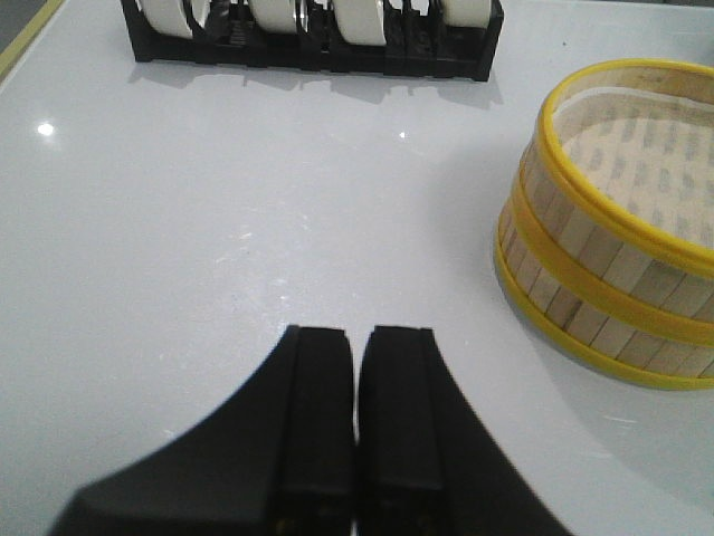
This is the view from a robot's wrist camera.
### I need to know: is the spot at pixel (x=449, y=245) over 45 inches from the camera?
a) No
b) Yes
a

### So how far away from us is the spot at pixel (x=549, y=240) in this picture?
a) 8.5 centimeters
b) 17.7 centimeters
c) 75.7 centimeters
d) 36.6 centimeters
d

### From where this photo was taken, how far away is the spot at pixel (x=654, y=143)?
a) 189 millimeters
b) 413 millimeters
b

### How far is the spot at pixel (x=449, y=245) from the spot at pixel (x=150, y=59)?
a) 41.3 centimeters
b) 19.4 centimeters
a

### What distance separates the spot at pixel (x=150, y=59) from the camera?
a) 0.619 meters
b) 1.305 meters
a

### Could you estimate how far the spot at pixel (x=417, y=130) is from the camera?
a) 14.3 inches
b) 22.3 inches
b

